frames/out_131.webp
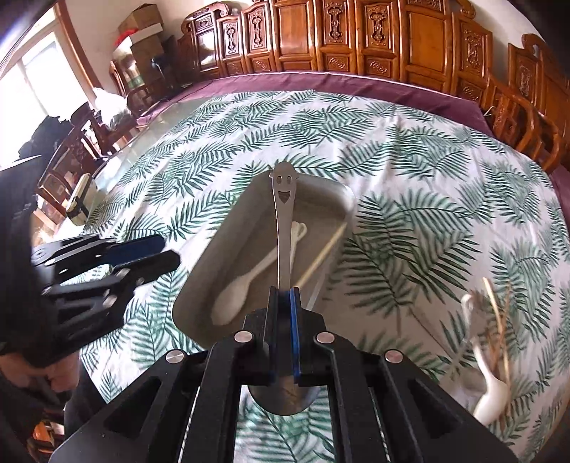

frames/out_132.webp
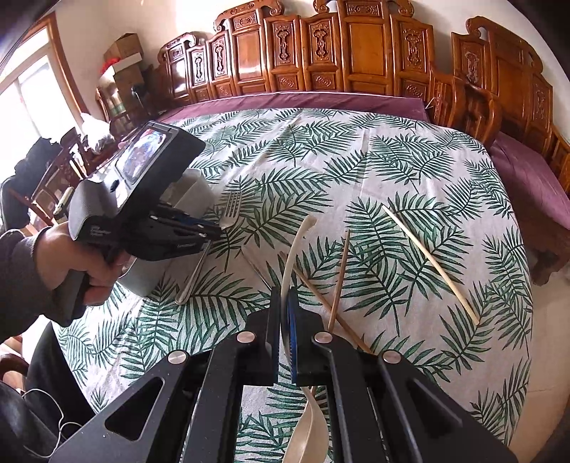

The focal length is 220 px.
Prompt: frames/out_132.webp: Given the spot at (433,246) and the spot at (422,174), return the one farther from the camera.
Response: the spot at (422,174)

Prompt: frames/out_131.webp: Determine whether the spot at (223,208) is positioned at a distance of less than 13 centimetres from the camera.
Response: no

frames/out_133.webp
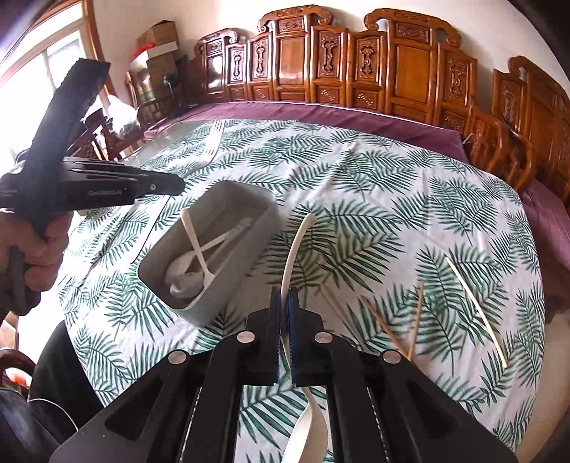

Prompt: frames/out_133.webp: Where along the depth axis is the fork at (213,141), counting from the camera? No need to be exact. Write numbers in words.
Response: sixty centimetres

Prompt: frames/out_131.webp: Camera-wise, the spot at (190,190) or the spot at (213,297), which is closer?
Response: the spot at (213,297)

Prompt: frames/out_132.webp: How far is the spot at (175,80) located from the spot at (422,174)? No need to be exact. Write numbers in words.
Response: one hundred ninety-two centimetres

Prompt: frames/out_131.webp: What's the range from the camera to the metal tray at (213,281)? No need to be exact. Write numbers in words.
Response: twenty-three centimetres

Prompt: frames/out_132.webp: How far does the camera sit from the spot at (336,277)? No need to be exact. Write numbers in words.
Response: twenty-three centimetres

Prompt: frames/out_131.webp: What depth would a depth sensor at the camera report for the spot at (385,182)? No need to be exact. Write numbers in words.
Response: twenty-eight centimetres

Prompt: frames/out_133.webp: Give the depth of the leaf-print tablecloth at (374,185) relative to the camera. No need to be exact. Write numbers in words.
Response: thirty-seven centimetres

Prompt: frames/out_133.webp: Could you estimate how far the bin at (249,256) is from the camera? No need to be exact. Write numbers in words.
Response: twenty-eight centimetres

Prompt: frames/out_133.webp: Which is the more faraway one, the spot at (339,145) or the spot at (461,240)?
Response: the spot at (339,145)

